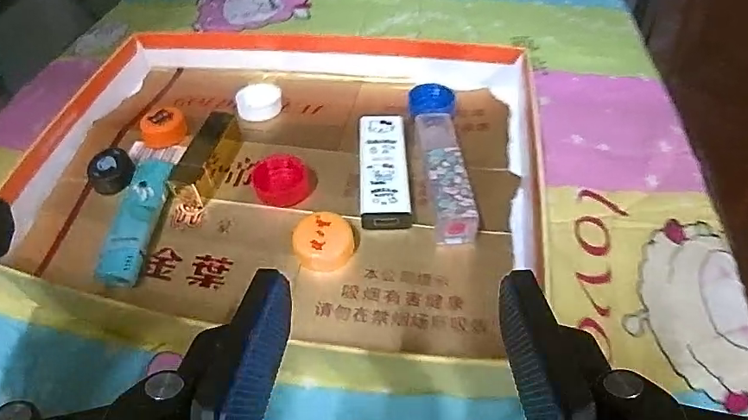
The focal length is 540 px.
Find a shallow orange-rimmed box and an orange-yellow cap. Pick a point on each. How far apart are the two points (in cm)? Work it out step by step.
Shallow orange-rimmed box: at (344, 57), depth ≈ 37.1 cm
Orange-yellow cap: at (324, 240), depth ≈ 25.0 cm
Gap across the image ≈ 10.7 cm
Depth gap = 37.1 - 25.0 = 12.1 cm
Straight-line distance = √(gap across the image² + depth gap²) = √(10.7² + 12.1²) = 16.2 cm
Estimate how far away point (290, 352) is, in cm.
19.3
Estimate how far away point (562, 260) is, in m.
0.256
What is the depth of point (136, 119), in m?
0.340
